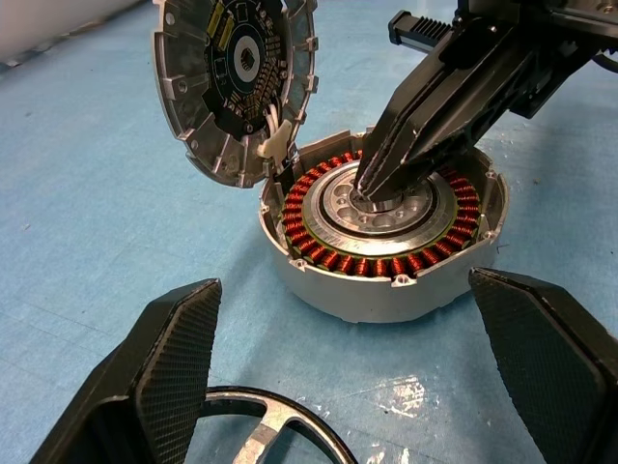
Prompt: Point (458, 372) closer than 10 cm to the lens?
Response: no

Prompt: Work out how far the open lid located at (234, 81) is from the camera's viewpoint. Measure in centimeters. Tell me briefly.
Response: The open lid located at (234, 81) sits about 13.4 cm away.

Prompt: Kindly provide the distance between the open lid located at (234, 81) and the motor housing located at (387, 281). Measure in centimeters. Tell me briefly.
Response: 8.8 cm

